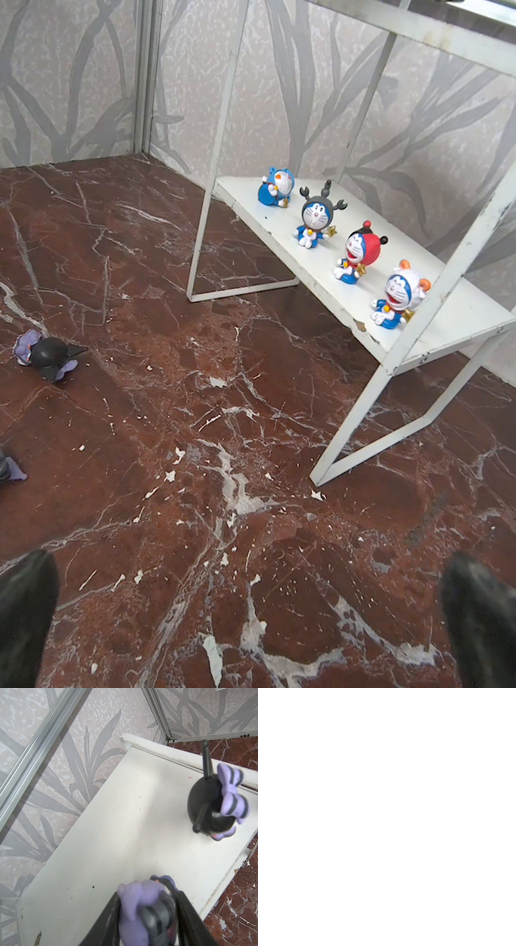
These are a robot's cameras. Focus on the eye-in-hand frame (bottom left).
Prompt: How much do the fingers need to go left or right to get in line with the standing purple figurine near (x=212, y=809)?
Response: That's 37 mm to the right.

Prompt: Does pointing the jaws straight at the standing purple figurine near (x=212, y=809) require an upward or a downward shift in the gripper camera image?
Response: In the picture, up.

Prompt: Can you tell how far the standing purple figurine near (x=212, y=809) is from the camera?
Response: 83 mm, roughly.

